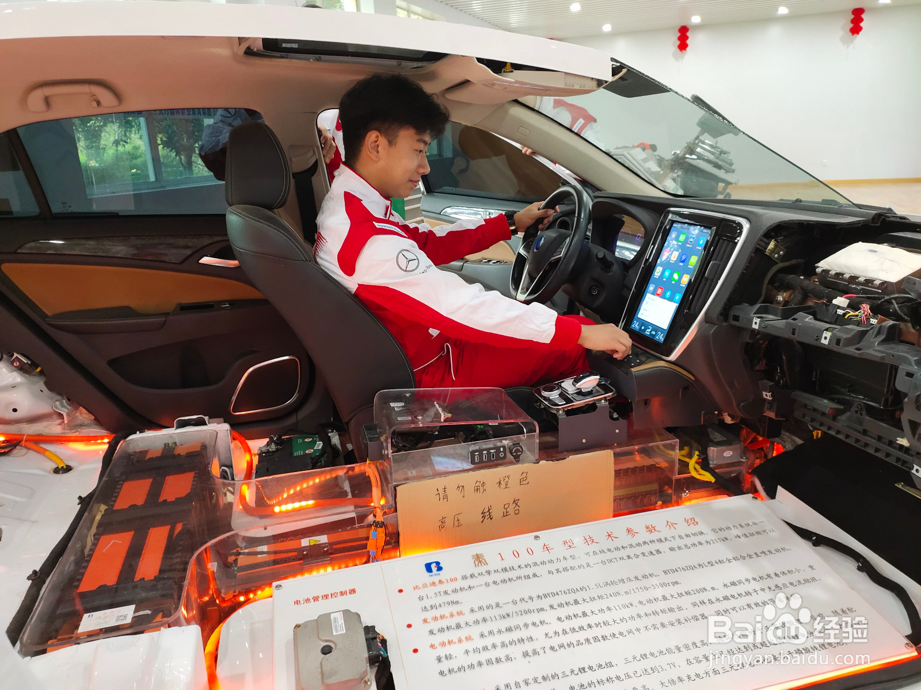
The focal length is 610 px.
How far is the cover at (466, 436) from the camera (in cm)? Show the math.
Edges: (382, 452), (537, 426)
Physical size ≈ 37.5 cm
Size in pixels = √((537 − 382)² + (452 − 426)²) = 157 px
Depth = focal length × physical size / size in pixels = 610 × 37.5 / 157 = 145.7 cm
